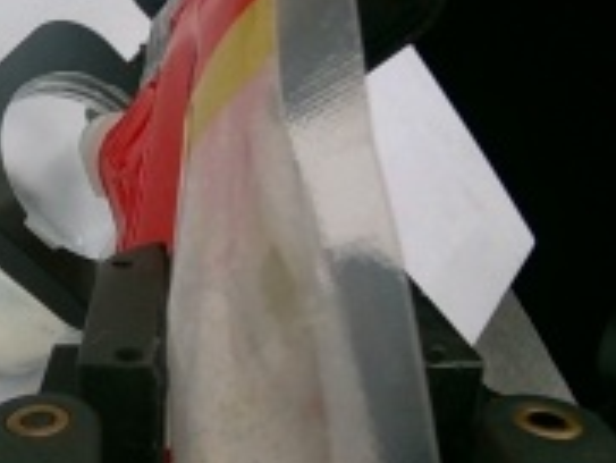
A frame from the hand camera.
I want to know how far the spot at pixel column 233, row 423 is from the camera. [centimetres] Answer: Around 7.9 centimetres.
Nearer to camera: the spot at pixel column 100, row 318, or the spot at pixel column 32, row 253? Answer: Should be the spot at pixel column 100, row 318.
Distance of the spot at pixel column 35, row 141 from camera < 11 centimetres? Return a boolean. Answer: false
what is distance of the spot at pixel column 8, row 35 to the camera
[centimetres] Answer: Depth: 28.8 centimetres.
how far is it the spot at pixel column 35, row 141 to the spot at pixel column 100, row 318
[centimetres] Answer: It's about 21.1 centimetres.
Give the depth of the spot at pixel column 256, row 427 relative to the camera. [centimetres] Answer: It's 7.8 centimetres away.
